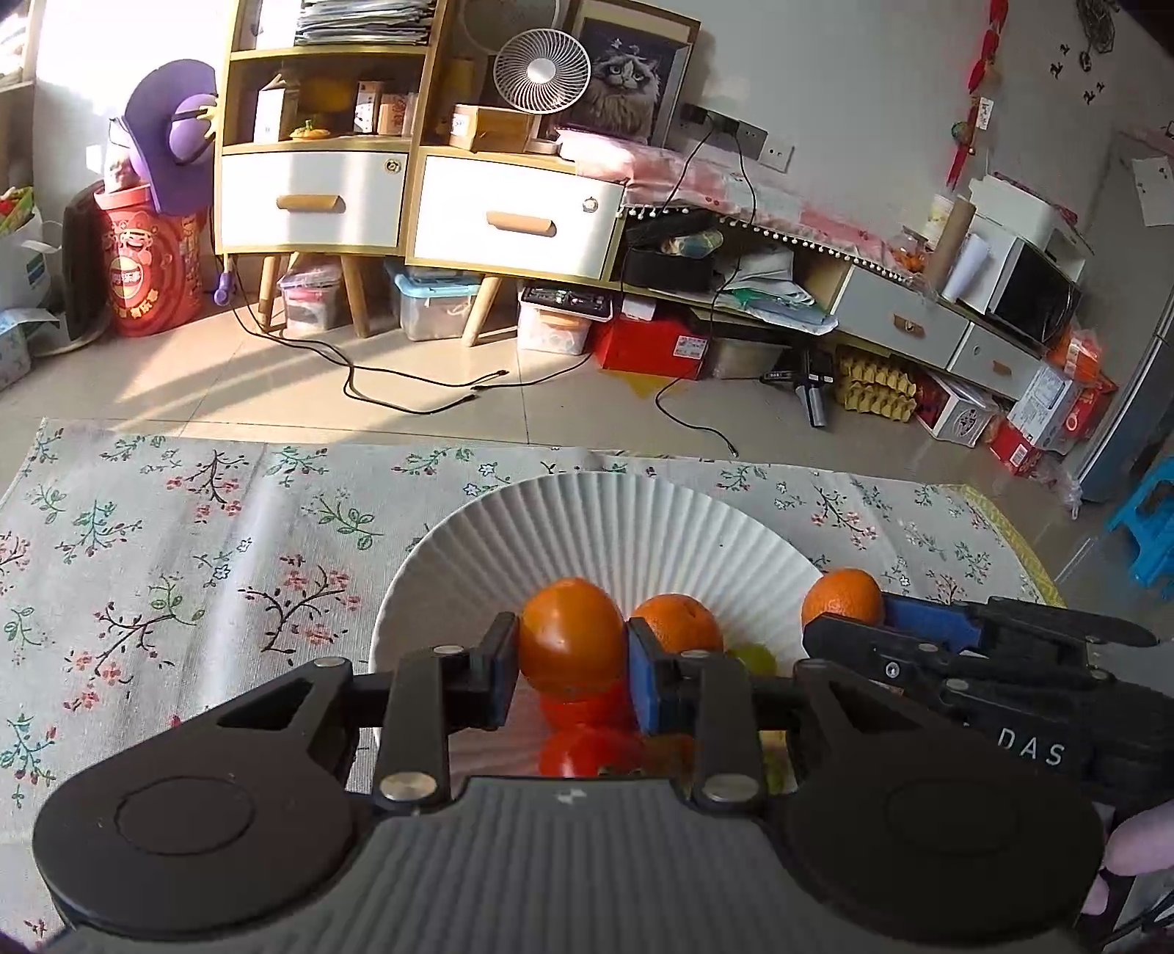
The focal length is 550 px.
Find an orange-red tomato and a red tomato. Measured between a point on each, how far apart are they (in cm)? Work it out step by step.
Orange-red tomato: pixel (572, 654), depth ≈ 13.4 cm
Red tomato: pixel (588, 750), depth ≈ 14.8 cm
Gap in the image plane ≈ 3.5 cm
Depth gap = 14.8 − 13.4 = 1.4 cm
Total distance = √(gap in the image plane² + depth gap²) = √(3.5² + 1.4²) = 3.8 cm
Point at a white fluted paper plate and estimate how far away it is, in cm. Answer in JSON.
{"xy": [642, 538], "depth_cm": 25.1}
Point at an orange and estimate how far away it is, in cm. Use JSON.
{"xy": [850, 594], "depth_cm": 17.0}
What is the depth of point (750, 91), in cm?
94.2
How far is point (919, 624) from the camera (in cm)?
17.2
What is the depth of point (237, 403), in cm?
78.8
